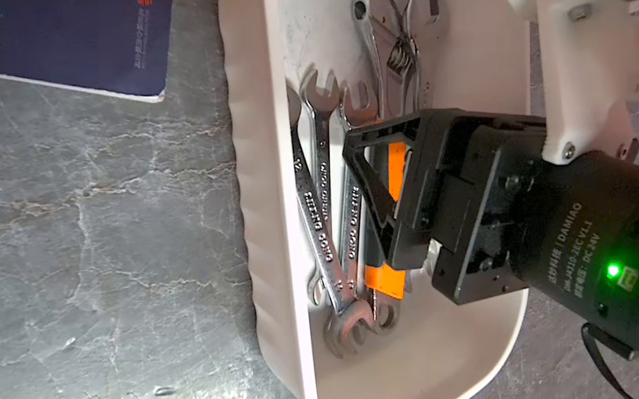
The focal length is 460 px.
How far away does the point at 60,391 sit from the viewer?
0.633 ft

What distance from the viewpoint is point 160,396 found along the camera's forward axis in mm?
221

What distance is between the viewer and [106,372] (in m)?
0.204

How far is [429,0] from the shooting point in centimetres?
28.0

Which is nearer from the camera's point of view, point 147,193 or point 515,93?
point 147,193

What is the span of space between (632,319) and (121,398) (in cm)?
20.5

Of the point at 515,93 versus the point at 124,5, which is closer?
the point at 124,5

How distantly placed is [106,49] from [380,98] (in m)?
0.156

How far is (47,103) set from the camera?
178mm

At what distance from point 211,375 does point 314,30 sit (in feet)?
0.587

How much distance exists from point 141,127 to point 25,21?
0.057 metres

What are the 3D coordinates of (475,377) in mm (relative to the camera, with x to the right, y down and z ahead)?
(88, 94, 270)

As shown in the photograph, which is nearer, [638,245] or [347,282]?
[638,245]

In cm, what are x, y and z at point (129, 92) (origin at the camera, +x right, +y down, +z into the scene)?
(-7.8, -4.1, 18.5)

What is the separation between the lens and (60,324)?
0.624ft

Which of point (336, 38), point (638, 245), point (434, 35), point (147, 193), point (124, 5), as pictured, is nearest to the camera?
point (638, 245)

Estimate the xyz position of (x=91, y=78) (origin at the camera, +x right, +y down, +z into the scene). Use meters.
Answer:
(-0.090, -0.044, 0.177)

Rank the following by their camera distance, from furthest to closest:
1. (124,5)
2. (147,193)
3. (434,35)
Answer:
(434,35) > (147,193) > (124,5)

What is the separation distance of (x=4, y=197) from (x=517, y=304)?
0.891ft

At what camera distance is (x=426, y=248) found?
0.690ft

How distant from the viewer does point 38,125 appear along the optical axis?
0.177 m

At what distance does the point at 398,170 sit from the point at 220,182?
97 millimetres

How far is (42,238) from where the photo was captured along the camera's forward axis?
183mm
